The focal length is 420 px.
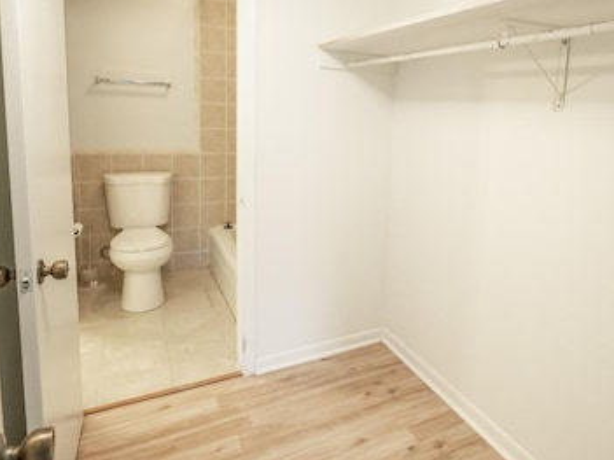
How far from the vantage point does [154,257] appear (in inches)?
119

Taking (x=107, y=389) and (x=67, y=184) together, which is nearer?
(x=67, y=184)

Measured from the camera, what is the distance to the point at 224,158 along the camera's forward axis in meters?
3.61

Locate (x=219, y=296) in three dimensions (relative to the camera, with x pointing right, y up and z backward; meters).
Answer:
(-0.57, -0.45, -3.33)

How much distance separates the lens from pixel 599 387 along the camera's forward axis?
4.42ft

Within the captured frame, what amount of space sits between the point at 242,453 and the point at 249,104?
1516 mm

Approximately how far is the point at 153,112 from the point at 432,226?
91.4 inches

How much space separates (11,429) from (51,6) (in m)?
1.37

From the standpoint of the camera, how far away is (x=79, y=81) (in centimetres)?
315

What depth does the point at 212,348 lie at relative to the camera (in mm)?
2682

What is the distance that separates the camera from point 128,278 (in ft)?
10.3

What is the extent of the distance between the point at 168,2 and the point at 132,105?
801mm

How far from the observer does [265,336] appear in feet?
7.94

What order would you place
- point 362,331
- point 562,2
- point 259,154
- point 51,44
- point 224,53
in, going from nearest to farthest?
point 562,2 → point 51,44 → point 259,154 → point 362,331 → point 224,53

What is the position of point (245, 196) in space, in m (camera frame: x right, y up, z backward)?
(-0.27, 0.18, -2.21)

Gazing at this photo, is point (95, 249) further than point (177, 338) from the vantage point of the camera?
Yes

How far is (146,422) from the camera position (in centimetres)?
215

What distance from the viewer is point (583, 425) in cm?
142

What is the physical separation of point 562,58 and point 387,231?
1447 millimetres

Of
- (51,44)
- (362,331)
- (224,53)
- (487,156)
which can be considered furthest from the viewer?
(224,53)

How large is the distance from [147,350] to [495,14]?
2.47 meters

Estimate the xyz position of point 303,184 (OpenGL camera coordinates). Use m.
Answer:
(0.01, 0.25, -2.29)

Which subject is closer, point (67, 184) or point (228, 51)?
point (67, 184)
